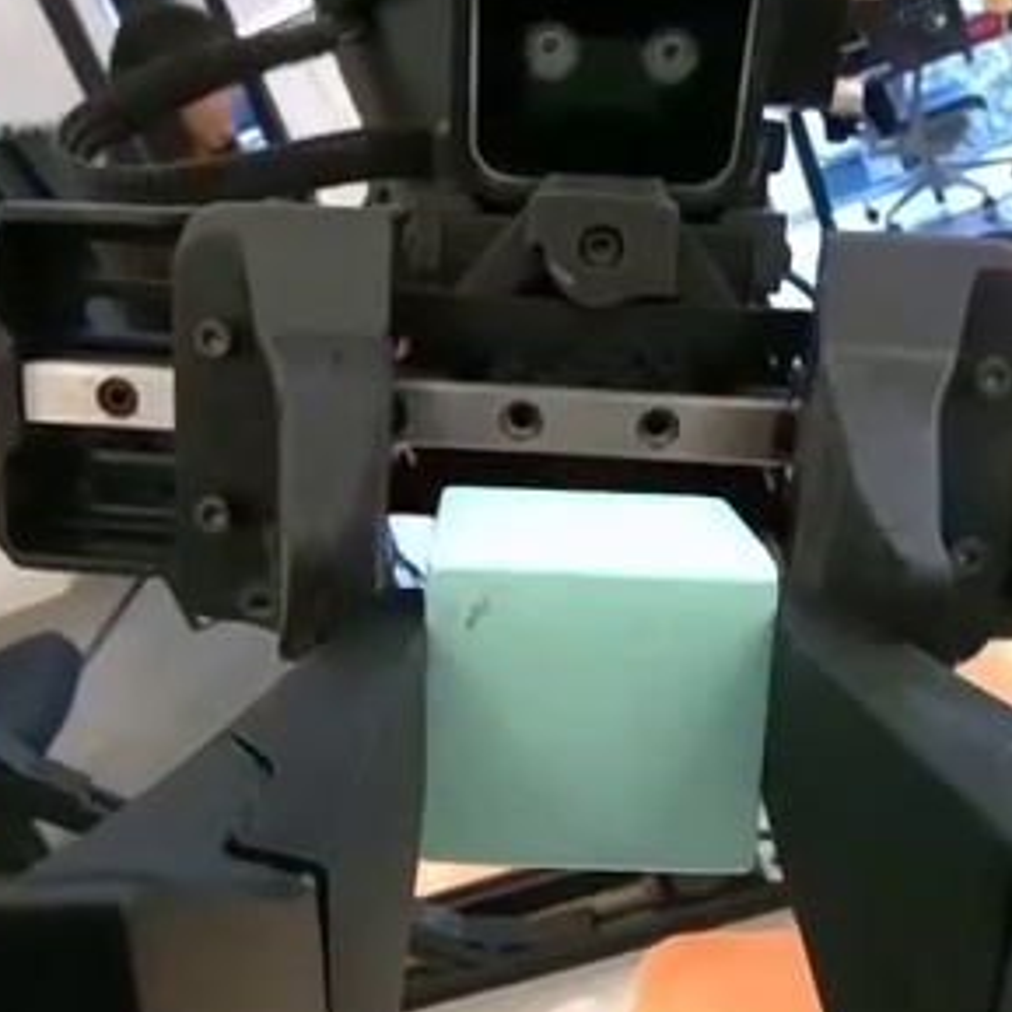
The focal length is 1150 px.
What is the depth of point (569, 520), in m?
0.113
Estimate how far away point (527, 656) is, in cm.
10.1
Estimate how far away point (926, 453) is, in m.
0.121
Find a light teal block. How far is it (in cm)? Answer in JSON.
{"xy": [600, 590], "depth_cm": 10.0}
